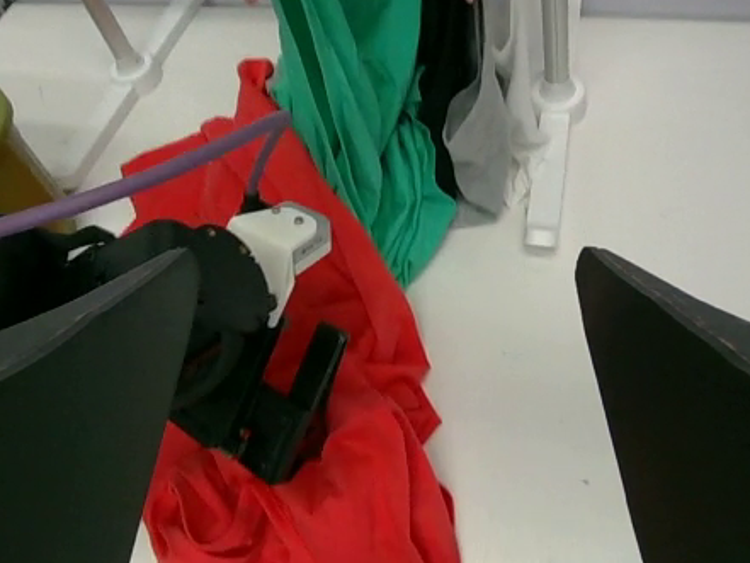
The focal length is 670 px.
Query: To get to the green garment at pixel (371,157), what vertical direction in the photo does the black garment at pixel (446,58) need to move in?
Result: Down.
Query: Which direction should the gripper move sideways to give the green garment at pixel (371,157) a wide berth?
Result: Right.
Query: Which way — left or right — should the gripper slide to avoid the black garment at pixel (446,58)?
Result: Left.
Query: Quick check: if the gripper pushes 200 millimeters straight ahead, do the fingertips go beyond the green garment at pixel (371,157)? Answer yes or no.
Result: No.
